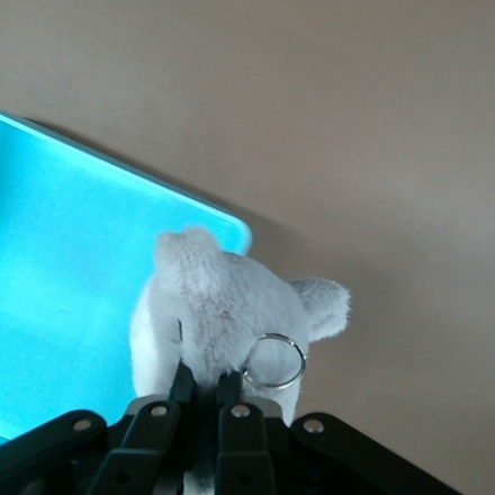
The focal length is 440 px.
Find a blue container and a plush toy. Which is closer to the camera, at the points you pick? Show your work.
Blue container: at (15, 235), depth ≈ 40.2 cm
Plush toy: at (215, 312), depth ≈ 14.6 cm
Compare the depths: 14.6 < 40.2
Closer to the camera: plush toy
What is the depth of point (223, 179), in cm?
39.6
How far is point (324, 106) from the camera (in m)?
0.387
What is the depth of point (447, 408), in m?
0.435
